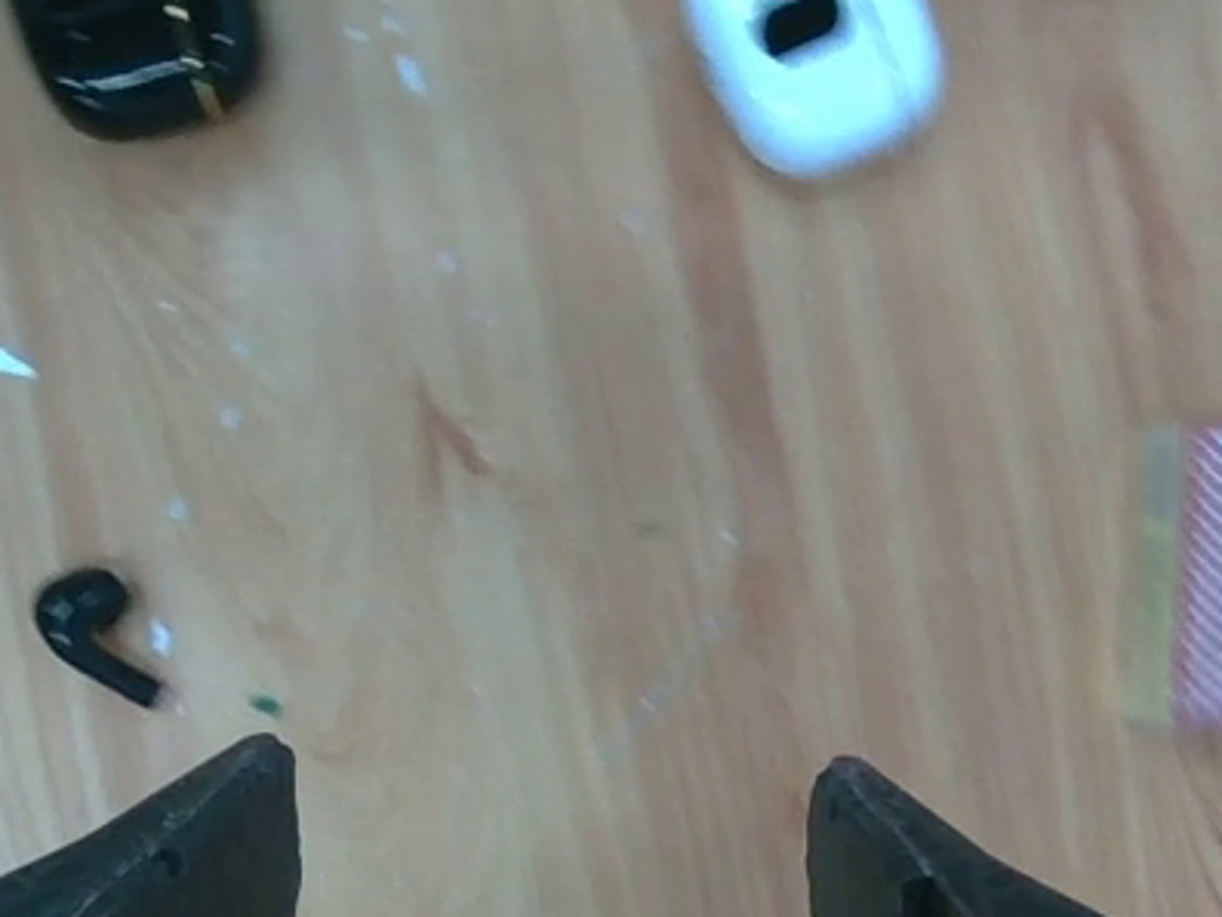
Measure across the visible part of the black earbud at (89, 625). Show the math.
Real size ≈ 2.4 cm
Edge pixels: (72, 574), (111, 691)
Size in pixels = sqrt((111 - 72)^2 + (691 - 574)^2) = 123 px
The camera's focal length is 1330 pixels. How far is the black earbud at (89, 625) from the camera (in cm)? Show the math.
Distance from the camera = focal length * real size / size in pixels = 1330 * 2.4 / 123 = 26.0 cm
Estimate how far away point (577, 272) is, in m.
0.278
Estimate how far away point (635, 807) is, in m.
0.286
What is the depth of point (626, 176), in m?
0.278
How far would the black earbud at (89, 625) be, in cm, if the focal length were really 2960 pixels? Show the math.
Distance from the camera = focal length * real size / size in pixels = 2960 * 2.4 / 123 = 57.8 cm
